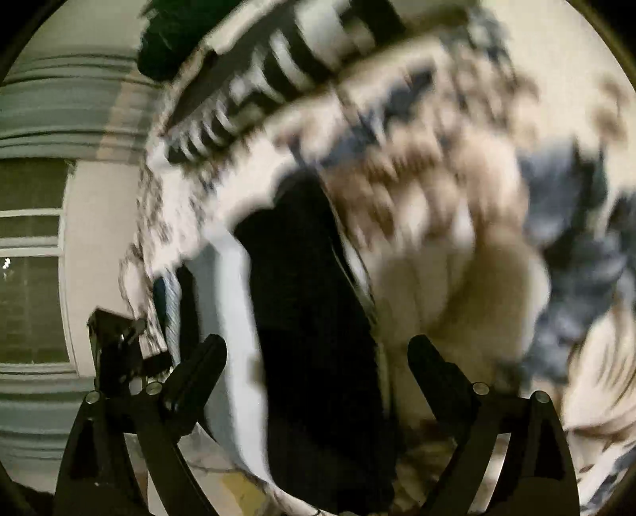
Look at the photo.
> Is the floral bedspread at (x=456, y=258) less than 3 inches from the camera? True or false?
False.
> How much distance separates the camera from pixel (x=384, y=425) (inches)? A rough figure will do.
6
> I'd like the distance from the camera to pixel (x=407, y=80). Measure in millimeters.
121
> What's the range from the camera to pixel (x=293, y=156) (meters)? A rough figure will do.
0.20
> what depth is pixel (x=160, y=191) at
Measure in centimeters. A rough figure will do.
60
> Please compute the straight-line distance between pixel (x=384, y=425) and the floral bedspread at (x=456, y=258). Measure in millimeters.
124
